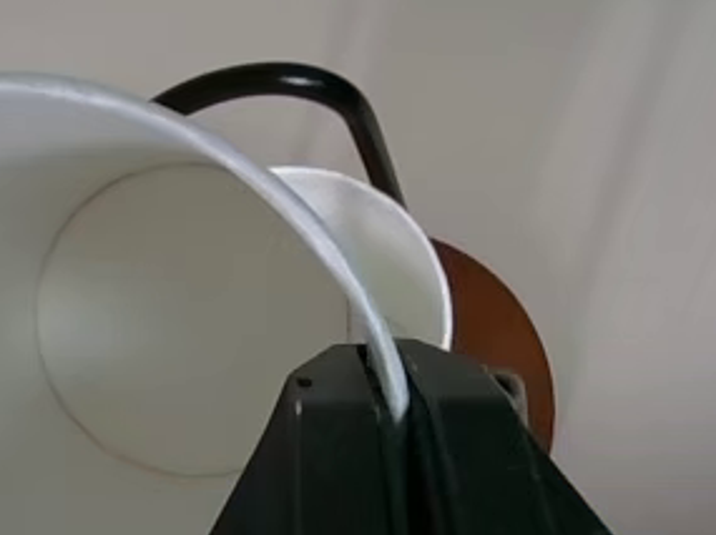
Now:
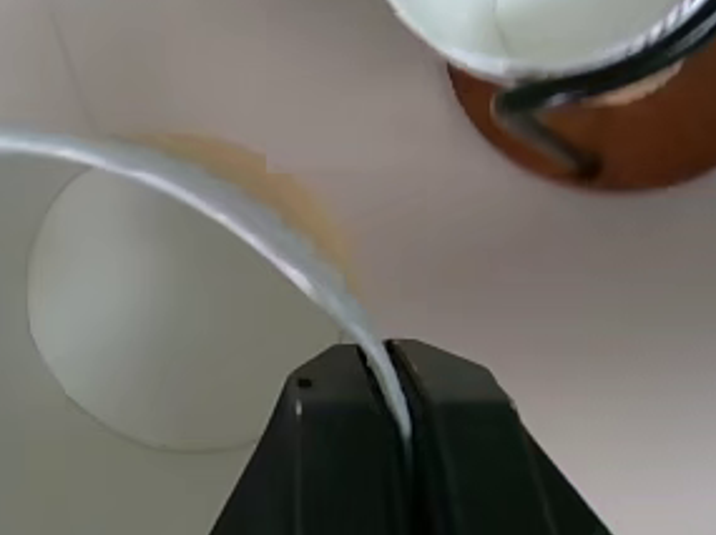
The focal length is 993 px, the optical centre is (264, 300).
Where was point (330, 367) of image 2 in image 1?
on the gripper
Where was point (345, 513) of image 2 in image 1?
on the gripper
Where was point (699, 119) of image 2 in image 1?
hidden
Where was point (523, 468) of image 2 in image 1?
on the gripper
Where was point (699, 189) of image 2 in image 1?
out of view
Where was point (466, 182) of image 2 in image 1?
out of view
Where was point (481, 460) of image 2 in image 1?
on the gripper
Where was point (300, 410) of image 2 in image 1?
on the gripper
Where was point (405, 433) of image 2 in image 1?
on the gripper
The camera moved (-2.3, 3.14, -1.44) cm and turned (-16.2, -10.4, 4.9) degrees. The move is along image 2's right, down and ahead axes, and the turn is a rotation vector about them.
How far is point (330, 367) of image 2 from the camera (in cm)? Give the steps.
Match in image 1: it moves with the camera, so can't triangulate
Depth by eye ~ 8.4 cm
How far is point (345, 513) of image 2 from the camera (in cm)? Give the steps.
Match in image 1: it moves with the camera, so can't triangulate
Depth by eye ~ 6.7 cm
